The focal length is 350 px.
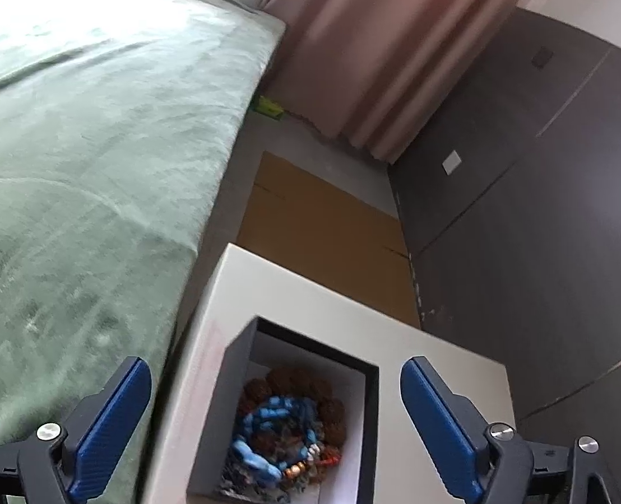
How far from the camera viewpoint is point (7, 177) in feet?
0.698

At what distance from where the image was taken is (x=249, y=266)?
0.308m

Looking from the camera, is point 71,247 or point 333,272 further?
point 333,272

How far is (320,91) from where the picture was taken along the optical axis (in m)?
1.406

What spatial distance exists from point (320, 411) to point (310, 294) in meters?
0.126

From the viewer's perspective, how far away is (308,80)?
1384mm

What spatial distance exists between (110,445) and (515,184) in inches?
45.17

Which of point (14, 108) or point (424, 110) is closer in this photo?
point (14, 108)

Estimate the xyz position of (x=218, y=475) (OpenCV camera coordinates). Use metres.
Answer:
(-0.041, 0.107, 0.136)

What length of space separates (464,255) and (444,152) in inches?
20.73

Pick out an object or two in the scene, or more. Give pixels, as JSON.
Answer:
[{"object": "black box", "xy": [235, 413]}, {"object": "blue bracelet", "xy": [272, 427]}]

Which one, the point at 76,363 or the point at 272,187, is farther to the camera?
the point at 272,187

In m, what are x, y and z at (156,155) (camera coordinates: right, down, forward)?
(-0.164, -0.106, 0.337)

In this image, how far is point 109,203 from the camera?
26.4cm

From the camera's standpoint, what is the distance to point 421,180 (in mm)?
1439

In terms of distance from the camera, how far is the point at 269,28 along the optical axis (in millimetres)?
988

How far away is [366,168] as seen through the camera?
5.399 ft

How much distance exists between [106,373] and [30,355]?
5.4 centimetres
